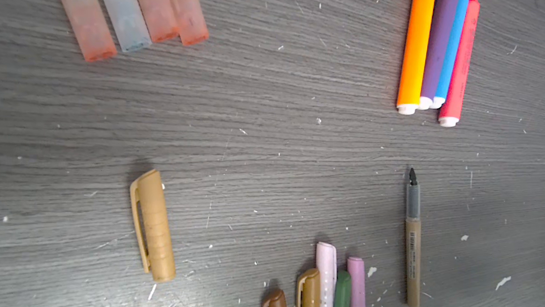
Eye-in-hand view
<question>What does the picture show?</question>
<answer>Several colourful markers and pens, along with a loose tan cap, lie around the edges and middle of a dark grey wood-grain surface dotted with small white specks.</answer>
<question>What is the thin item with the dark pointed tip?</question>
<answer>It is an uncapped tan marker.</answer>
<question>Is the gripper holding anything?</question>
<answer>No gripper is clearly visible, and nothing in view appears to be held.</answer>
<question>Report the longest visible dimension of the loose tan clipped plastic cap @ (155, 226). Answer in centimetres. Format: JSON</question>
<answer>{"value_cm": 5.7}</answer>
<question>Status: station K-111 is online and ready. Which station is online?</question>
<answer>Station K-111 is online.</answer>
